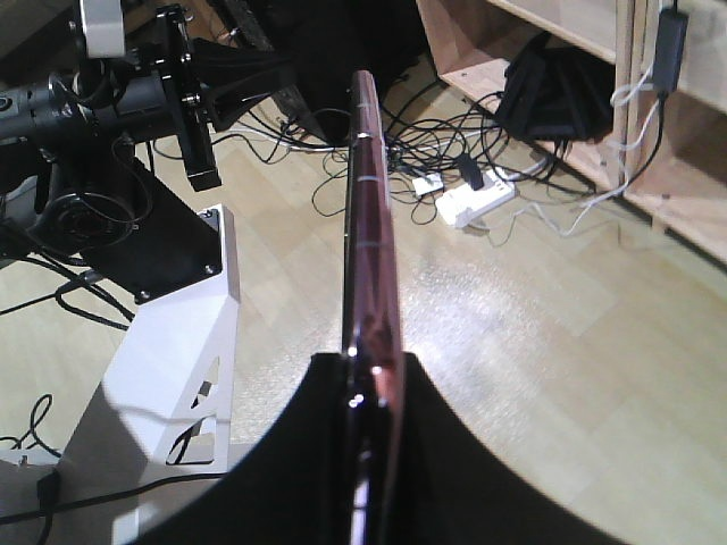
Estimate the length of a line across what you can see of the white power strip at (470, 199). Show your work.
Physical size ≈ 17.3 cm
Endpoints: (442, 217), (503, 180)
Size in the image = √((503 - 442)² + (217 - 180)²) = 71 px
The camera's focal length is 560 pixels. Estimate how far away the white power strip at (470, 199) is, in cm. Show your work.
Distance from the camera = focal length × physical size / size in the image = 560 × 17.3 / 71 = 136.5 cm
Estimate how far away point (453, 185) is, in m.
1.46
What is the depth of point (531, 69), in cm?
124.0
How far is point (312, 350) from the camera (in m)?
1.35
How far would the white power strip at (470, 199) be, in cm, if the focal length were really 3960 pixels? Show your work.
Distance from the camera = focal length × physical size / size in the image = 3960 × 17.3 / 71 = 964.9 cm
